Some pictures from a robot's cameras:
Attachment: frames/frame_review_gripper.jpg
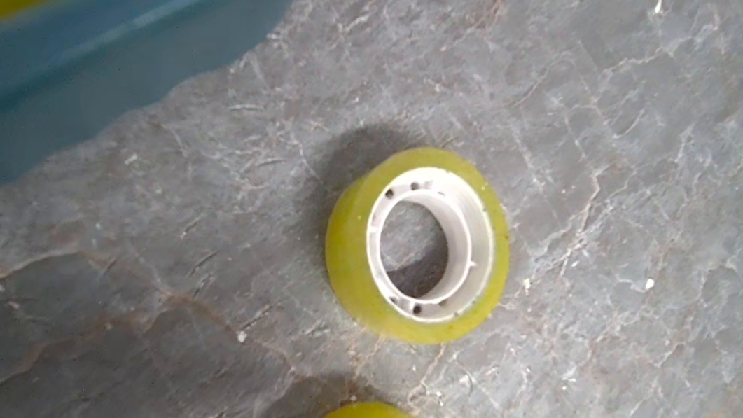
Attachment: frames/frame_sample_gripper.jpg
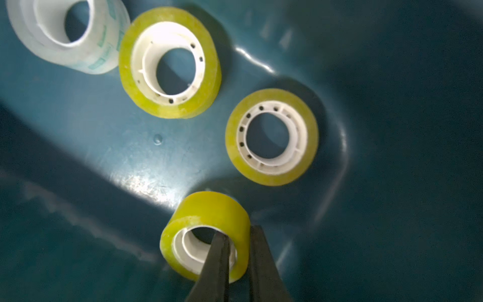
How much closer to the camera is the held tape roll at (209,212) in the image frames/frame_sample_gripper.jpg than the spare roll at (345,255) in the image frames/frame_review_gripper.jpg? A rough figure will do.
3 centimetres
